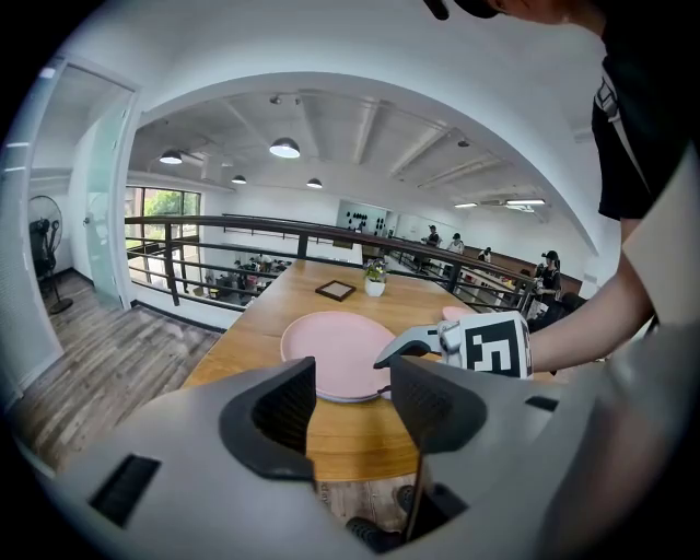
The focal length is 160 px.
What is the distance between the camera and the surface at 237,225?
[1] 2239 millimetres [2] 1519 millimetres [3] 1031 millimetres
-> 3
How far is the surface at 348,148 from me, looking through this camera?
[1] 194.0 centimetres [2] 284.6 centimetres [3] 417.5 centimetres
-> 3
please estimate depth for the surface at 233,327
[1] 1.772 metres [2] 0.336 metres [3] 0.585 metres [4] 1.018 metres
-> 2
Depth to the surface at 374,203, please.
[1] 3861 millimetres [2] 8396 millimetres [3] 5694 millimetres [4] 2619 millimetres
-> 3
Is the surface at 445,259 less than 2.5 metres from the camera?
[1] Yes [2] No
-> 1
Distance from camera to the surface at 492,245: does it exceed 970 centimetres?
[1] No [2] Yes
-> 1
